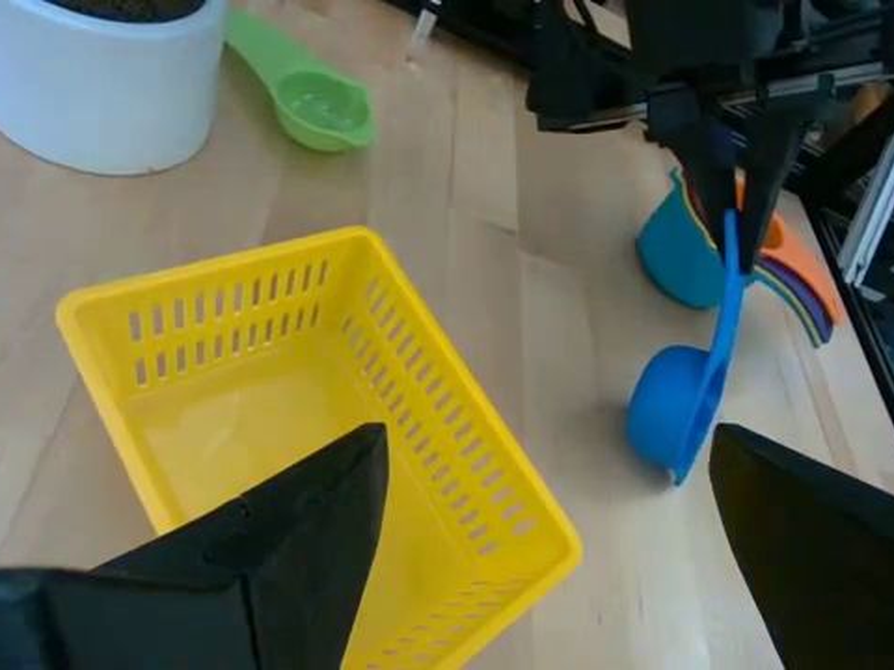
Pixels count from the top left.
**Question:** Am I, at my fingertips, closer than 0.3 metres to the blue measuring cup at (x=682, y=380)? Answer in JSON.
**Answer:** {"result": true}

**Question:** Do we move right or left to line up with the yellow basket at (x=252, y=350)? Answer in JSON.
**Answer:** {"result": "left"}

